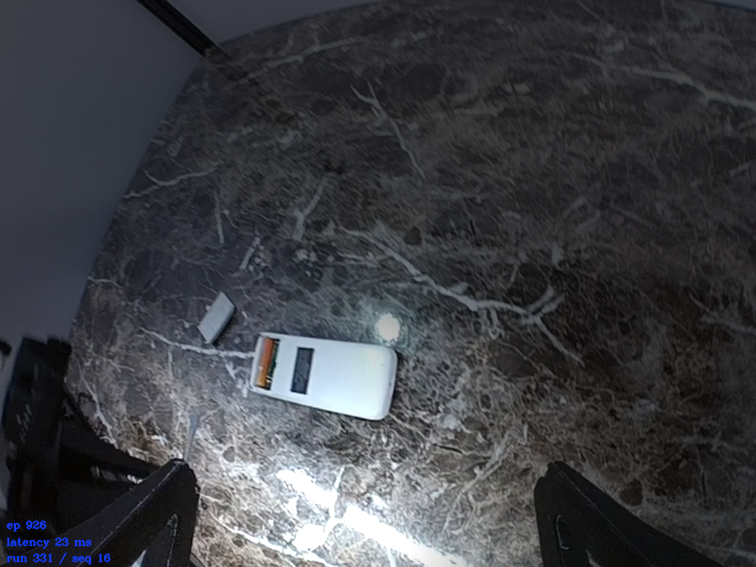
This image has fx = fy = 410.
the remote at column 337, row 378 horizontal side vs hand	Left.
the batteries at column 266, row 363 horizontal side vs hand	Left.
